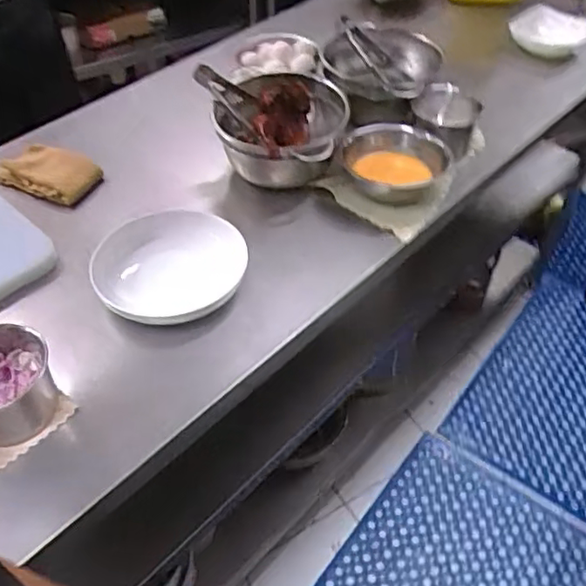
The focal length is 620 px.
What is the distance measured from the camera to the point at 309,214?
106.8 cm

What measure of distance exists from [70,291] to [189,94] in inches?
16.43

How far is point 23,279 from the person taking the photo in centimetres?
91.9

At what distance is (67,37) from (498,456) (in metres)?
1.908

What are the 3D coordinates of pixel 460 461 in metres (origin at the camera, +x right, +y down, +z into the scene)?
(0.461, 0.465, 1.722)

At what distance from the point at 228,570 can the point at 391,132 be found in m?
1.044

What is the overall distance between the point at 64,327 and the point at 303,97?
55.0cm

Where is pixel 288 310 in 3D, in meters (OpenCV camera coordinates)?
(-0.007, 0.024, 0.870)

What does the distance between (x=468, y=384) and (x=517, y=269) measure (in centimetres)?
46.1

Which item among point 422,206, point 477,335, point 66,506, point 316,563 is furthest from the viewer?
point 477,335

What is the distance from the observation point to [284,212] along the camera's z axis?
3.545ft

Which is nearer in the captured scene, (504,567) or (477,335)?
(504,567)

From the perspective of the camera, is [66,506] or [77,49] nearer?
[66,506]

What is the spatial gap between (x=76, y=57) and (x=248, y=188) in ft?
4.701

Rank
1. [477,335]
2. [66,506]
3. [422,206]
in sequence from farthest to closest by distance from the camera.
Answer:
[477,335]
[422,206]
[66,506]

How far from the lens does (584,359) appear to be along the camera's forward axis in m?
2.015

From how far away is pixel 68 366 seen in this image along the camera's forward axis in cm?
80.3

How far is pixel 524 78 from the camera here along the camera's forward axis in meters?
1.426

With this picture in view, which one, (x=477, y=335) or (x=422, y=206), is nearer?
(x=422, y=206)

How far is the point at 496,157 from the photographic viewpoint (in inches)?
44.80

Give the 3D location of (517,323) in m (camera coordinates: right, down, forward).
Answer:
(0.730, 0.099, 2.057)

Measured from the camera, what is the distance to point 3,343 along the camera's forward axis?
74.3cm

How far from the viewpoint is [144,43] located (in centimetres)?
213.8
